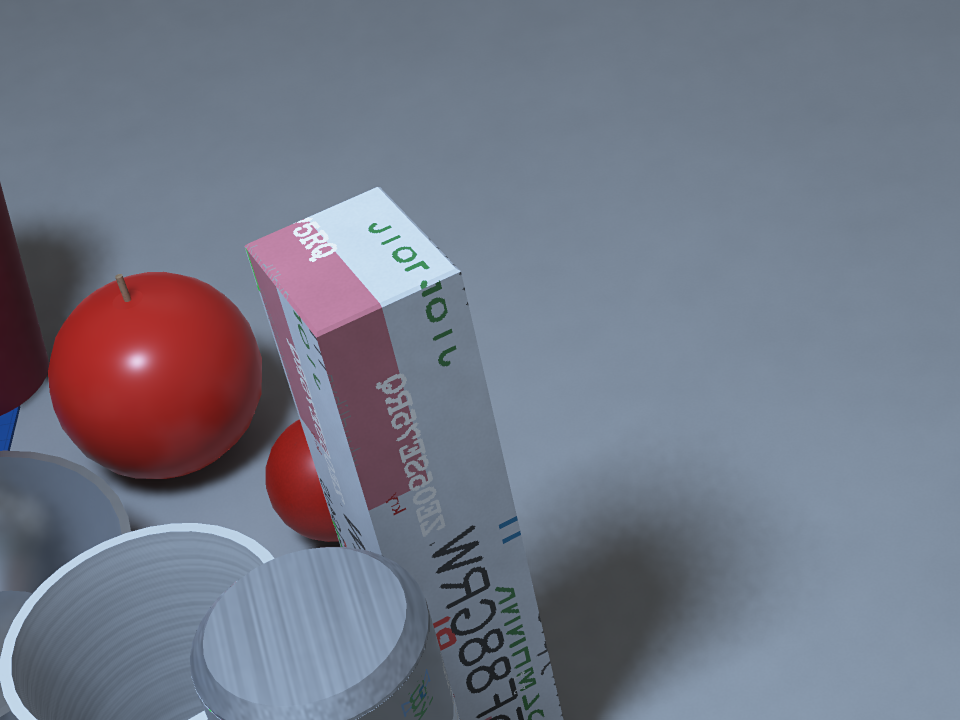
camera distance: the spot at pixel 177,404 less than the box @ 409,436?
Answer:
No.
Work out how far the spot at pixel 10,434 is from the camera's viewpoint. In m, please. No need to be exact.
Answer:
0.67
Could you tell me how far apart the box @ 409,436 and the spot at pixel 10,434 really are in m? No need to be exact.
Answer:
0.30
how much farther is the spot at pixel 230,432 compared to the spot at pixel 475,636
In m, please. No need to be exact.
Answer:
0.15
Report the depth value at the spot at pixel 342,554. In m, please. No need to be exact.
Answer:
0.40
Determine the distance from the spot at pixel 230,432 to the spot at pixel 177,404. In m, please. No need to be exact.
Answer:
0.03
Hey, which is nearer the camera, the spot at pixel 140,718 or the spot at pixel 272,718?
Answer:
spot at pixel 272,718
Roughly how far is the spot at pixel 475,636 from the spot at pixel 272,718 in the actual scene in m? No need to be exact.
Answer:
0.11
